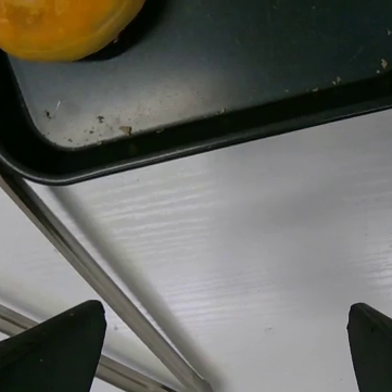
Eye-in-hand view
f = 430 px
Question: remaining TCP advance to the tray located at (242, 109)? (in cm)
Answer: 12.1 centimeters

